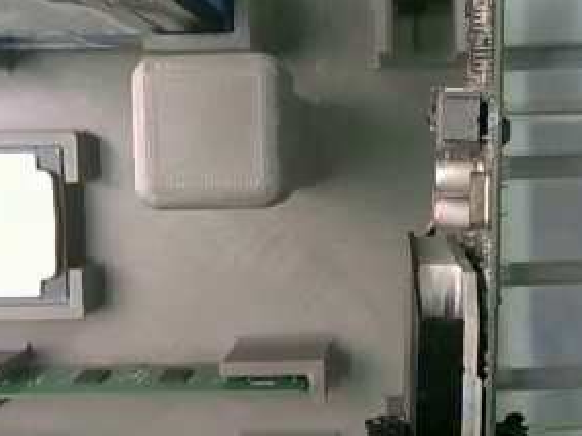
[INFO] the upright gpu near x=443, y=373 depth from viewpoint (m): 0.134
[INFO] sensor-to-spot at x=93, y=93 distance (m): 0.301
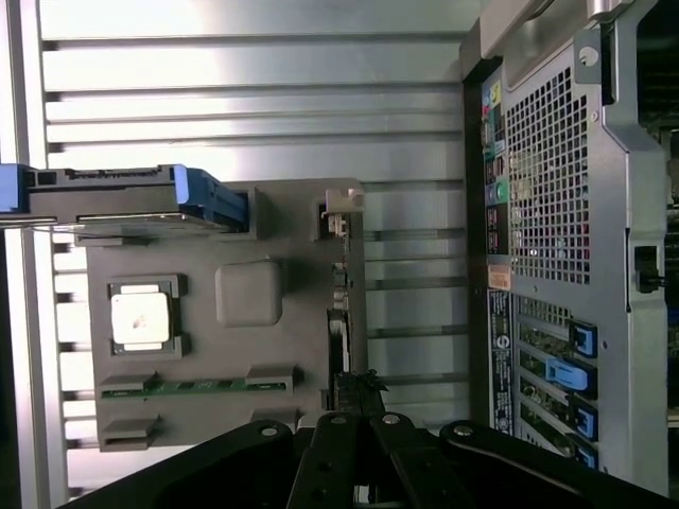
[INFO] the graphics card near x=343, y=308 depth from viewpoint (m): 0.264
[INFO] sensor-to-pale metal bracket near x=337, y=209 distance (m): 0.211
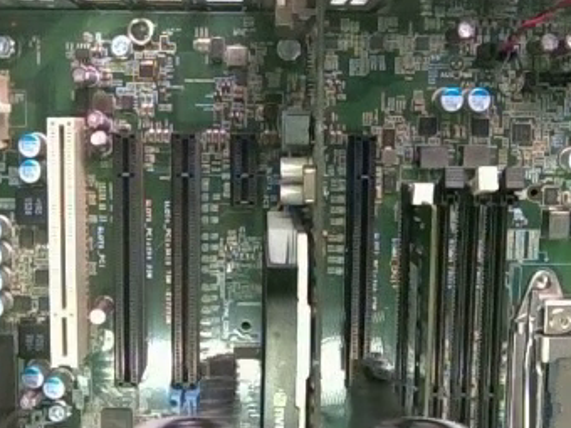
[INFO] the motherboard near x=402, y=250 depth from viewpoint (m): 0.240
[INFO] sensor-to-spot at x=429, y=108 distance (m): 0.234
